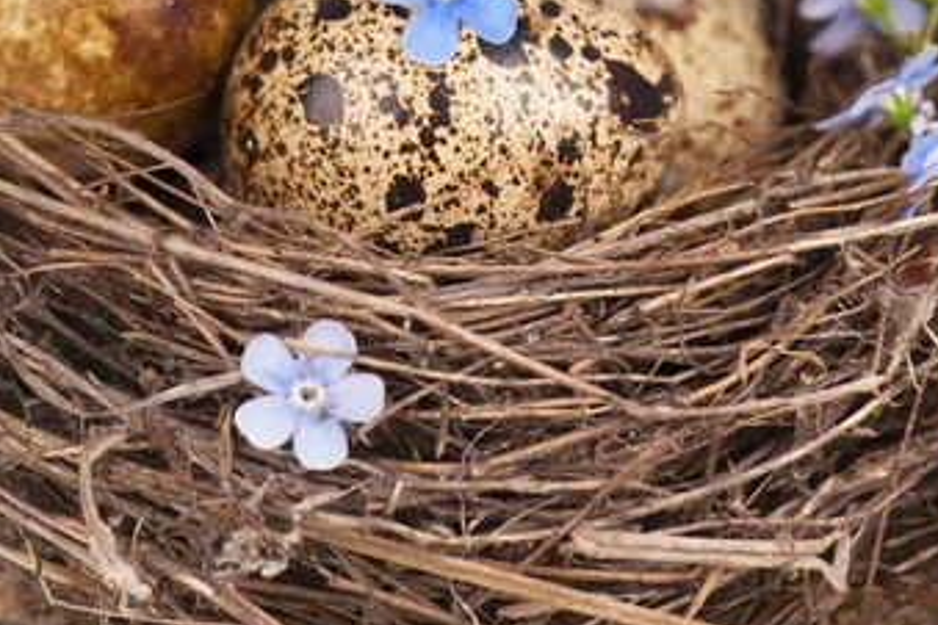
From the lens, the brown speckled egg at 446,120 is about 7.4 inches away.
